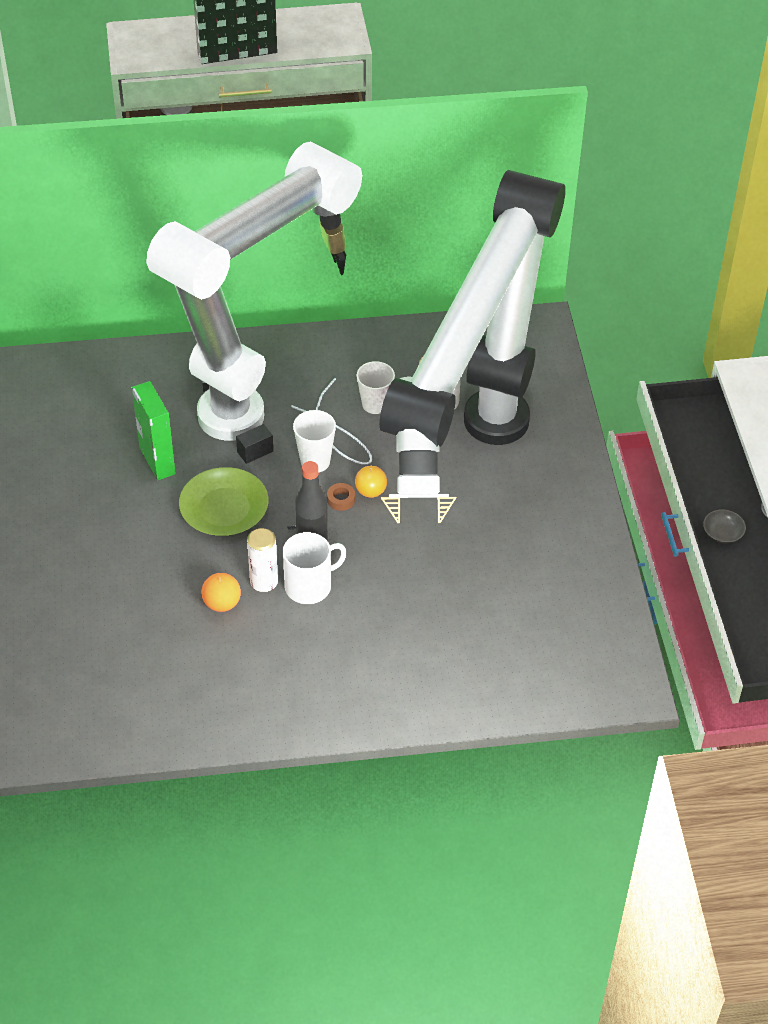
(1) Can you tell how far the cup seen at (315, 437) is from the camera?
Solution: 3.81 m.
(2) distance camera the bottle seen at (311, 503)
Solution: 3.55 m.
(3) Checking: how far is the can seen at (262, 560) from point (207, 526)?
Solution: 0.21 m.
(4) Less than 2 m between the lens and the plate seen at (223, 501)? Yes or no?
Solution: No.
